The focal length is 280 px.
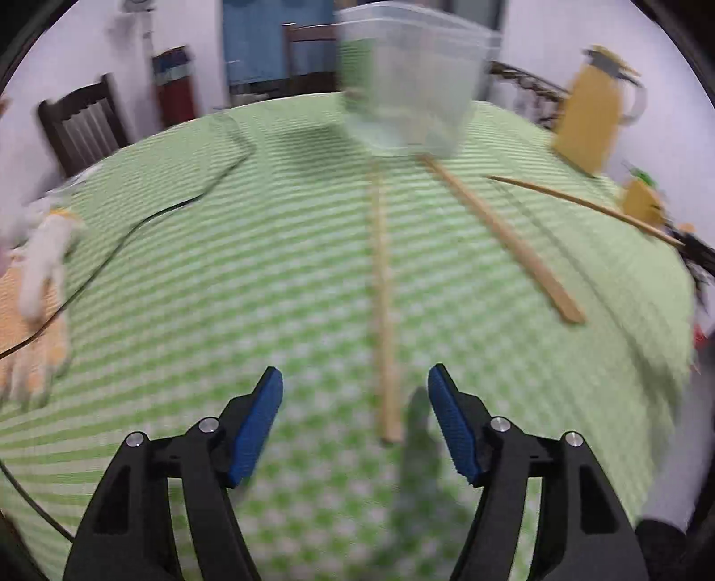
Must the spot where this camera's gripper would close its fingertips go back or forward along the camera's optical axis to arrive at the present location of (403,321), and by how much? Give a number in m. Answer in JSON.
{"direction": "forward", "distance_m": 0.023}

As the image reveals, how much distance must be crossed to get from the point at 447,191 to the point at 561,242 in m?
0.132

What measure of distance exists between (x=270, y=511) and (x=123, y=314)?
159mm

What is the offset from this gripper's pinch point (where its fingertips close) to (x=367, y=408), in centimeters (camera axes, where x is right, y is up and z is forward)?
(0.6, -1.6, -0.6)

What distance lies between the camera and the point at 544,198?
26.5 cm

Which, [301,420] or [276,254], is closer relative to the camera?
[301,420]

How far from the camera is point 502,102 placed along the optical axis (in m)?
1.892

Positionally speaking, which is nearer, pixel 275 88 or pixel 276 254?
pixel 276 254

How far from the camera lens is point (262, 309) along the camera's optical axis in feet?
0.502

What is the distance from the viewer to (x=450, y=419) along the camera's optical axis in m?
0.090

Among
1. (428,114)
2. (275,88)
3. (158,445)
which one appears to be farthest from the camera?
(275,88)

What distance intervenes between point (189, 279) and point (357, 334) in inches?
4.72

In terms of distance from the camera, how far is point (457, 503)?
0.096 meters

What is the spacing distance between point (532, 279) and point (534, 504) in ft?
0.521

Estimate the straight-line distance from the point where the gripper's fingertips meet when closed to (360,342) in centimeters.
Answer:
2.0

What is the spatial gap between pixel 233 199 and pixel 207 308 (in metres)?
0.118

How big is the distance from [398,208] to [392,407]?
158mm

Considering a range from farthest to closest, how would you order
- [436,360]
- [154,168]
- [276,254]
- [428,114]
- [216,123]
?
[216,123], [154,168], [428,114], [276,254], [436,360]

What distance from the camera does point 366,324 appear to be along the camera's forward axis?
15.2 centimetres

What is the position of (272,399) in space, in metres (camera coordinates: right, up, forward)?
(-0.034, -0.041, 0.106)

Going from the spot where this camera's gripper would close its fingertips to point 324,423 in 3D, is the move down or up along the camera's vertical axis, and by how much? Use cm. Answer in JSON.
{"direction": "down", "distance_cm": 2.2}

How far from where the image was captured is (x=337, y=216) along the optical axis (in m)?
0.205

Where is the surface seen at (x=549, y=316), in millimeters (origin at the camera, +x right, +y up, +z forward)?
(140, -11, 161)

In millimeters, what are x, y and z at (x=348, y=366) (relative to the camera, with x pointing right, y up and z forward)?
(-3, -33, 137)

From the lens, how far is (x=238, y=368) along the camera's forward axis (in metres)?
0.131

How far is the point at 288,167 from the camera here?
251 mm
